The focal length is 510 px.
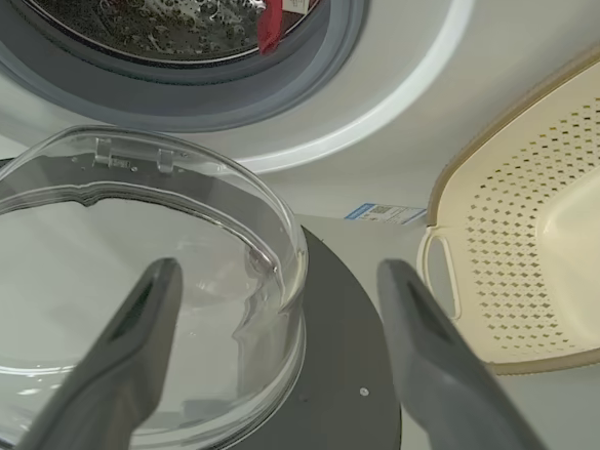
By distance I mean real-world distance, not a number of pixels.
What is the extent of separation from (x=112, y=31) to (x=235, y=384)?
1.322 feet

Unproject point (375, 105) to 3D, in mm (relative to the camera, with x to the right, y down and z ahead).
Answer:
(71, -115, 493)

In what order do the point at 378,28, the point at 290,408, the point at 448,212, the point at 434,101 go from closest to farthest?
the point at 290,408 < the point at 378,28 < the point at 434,101 < the point at 448,212

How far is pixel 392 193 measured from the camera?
0.642 metres

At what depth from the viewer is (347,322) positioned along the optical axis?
42.3 centimetres

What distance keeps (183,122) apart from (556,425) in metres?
0.485

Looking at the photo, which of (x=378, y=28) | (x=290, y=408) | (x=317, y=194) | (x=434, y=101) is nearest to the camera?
(x=290, y=408)

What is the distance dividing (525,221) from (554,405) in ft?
0.625

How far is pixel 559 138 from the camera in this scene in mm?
479

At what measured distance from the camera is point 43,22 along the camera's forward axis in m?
0.452

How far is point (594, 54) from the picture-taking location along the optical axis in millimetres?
387

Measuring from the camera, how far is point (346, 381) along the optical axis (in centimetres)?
37.5

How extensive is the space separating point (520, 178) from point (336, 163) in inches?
7.31

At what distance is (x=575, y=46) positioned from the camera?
1.350 ft

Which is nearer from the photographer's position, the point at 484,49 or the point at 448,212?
the point at 484,49

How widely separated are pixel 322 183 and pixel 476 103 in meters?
0.198

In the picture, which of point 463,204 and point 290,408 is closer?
point 290,408

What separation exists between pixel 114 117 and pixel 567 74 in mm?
396

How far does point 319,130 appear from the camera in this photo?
20.84 inches

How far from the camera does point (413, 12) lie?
0.390m

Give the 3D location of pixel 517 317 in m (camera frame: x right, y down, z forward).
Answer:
(0.214, 0.092, 0.520)

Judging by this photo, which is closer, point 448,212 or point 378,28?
point 378,28

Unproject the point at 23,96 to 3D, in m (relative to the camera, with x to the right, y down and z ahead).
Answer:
(-0.258, -0.120, 0.451)
